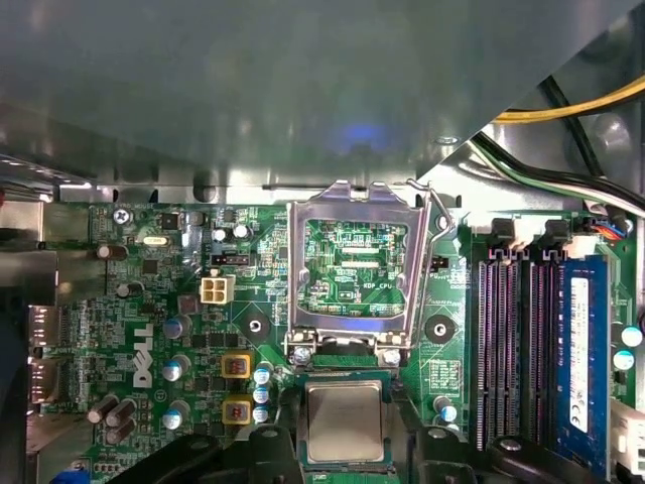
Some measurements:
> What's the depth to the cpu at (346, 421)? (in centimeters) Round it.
Approx. 15 cm.
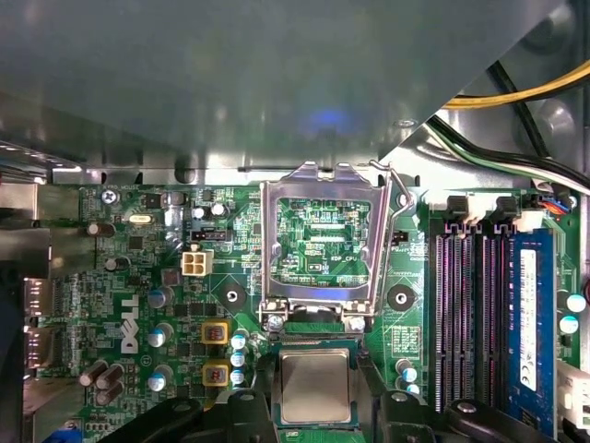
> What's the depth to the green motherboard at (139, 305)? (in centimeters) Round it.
Approx. 16 cm.
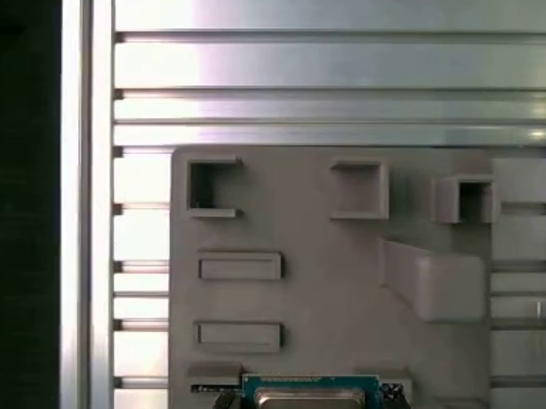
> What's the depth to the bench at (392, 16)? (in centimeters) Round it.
Approx. 39 cm.
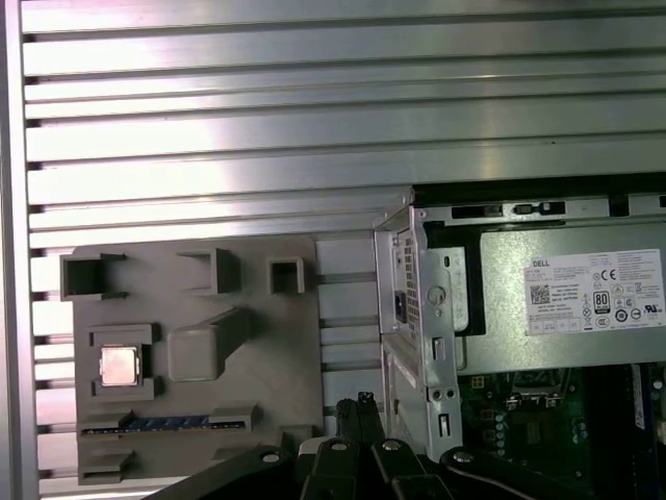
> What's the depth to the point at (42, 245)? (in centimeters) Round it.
Approx. 37 cm.
